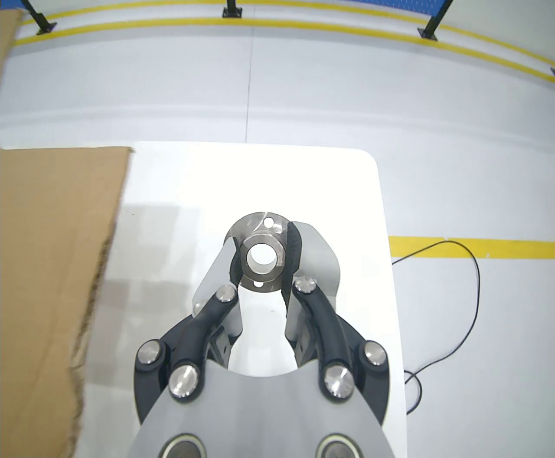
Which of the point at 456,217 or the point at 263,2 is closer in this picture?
the point at 456,217

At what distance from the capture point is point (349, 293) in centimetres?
26.8

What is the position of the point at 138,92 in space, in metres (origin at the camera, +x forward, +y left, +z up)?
(1.128, 0.739, 0.765)

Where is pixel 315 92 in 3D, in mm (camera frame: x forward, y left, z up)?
(1189, -265, 794)

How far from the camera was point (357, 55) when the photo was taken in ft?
4.373

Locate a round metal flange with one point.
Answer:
(259, 236)

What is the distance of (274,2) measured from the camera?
1451 millimetres

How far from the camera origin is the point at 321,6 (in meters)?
1.468

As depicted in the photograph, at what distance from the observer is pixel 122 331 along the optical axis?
0.811 ft

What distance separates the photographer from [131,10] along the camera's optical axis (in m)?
1.377

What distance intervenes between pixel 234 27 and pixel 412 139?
4.649 ft

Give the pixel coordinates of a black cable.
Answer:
(478, 286)

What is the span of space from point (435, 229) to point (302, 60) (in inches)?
49.90

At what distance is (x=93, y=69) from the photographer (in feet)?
3.864

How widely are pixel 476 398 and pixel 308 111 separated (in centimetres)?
144.1

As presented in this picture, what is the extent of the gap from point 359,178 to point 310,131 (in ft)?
2.869

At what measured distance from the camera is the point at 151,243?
0.280 m

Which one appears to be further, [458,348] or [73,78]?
[73,78]

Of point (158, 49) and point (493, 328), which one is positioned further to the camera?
point (158, 49)
